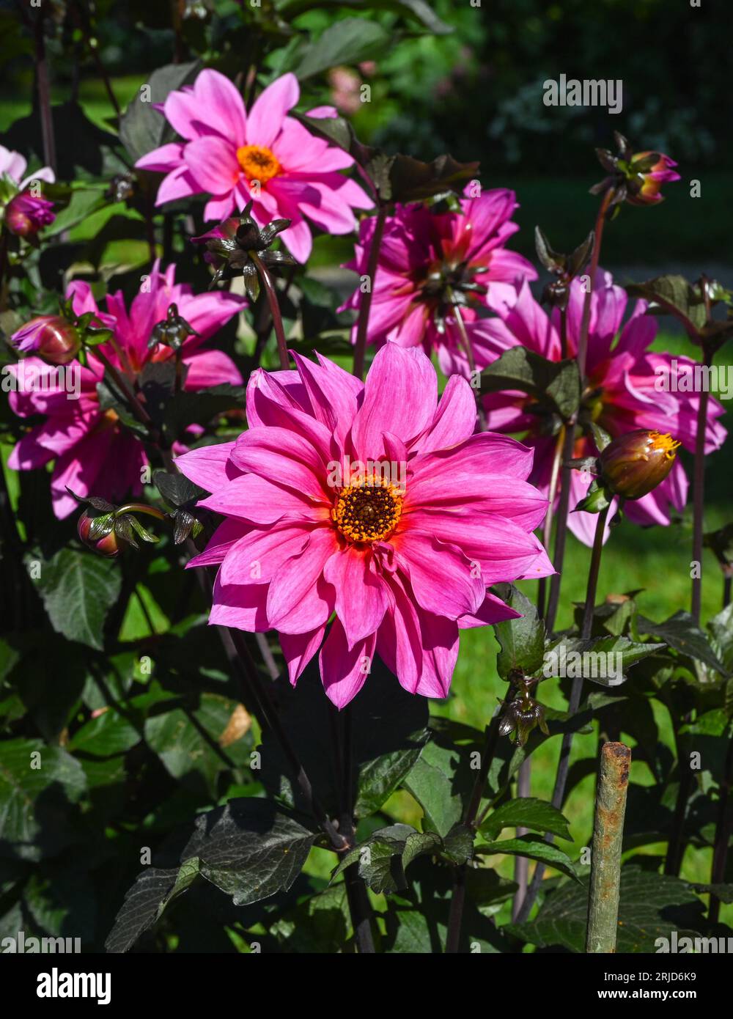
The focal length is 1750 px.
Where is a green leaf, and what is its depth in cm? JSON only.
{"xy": [635, 914], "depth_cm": 95.4}
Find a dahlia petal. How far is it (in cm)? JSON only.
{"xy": [259, 501], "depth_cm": 80.1}
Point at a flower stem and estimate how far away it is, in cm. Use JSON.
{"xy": [571, 705], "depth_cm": 92.6}
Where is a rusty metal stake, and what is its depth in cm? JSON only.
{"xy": [608, 847], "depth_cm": 83.1}
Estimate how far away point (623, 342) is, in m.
1.020
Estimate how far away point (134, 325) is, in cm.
102.3
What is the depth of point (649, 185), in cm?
95.6
